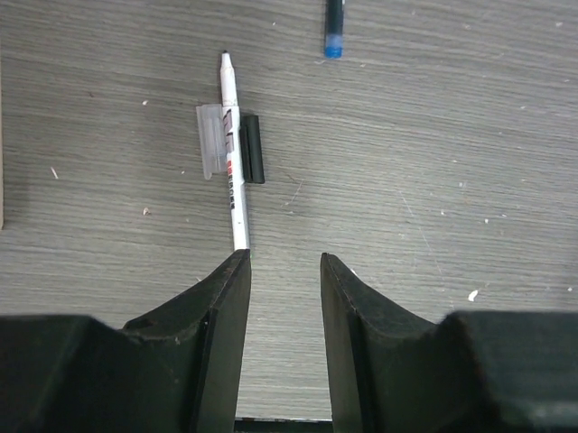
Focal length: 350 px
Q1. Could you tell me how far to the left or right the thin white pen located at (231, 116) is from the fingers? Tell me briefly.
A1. 31 mm to the left.

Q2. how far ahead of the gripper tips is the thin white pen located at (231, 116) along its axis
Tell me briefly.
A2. The thin white pen located at (231, 116): 93 mm.

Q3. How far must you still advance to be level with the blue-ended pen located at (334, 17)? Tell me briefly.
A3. 133 mm or so.

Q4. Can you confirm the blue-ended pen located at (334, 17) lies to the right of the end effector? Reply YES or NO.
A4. YES.

